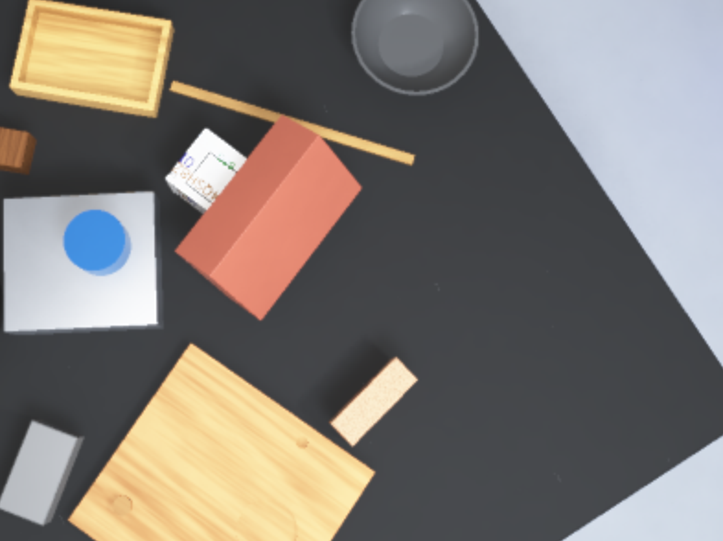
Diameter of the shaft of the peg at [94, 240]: 51 mm
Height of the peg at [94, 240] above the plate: 41 mm
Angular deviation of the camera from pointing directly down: 7°
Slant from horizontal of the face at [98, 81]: 0°
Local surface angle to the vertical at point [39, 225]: 90°
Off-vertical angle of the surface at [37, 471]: 90°
